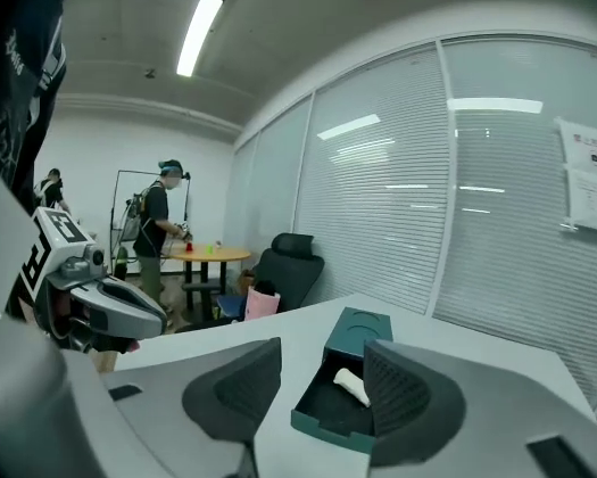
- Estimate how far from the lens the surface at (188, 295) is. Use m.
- roughly 1.900 m
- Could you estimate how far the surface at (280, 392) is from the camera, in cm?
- roughly 25.8 cm
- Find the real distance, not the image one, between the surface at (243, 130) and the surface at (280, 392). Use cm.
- roughly 371.3 cm
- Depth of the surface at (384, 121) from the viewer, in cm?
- roughly 87.5 cm
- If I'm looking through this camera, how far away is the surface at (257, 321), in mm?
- roughly 523 mm
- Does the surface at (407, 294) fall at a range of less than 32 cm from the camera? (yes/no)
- no
